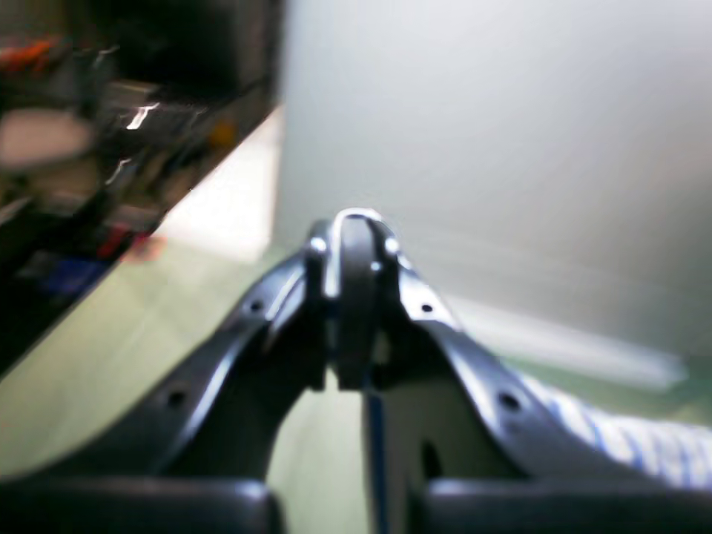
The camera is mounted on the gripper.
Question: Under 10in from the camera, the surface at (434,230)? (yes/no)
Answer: no

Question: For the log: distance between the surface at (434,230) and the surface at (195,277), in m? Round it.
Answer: about 0.36m

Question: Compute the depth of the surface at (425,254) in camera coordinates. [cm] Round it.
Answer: about 59cm

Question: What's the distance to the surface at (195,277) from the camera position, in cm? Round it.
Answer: about 61cm

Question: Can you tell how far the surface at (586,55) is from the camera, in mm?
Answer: about 420mm

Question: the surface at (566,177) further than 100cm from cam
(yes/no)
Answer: no

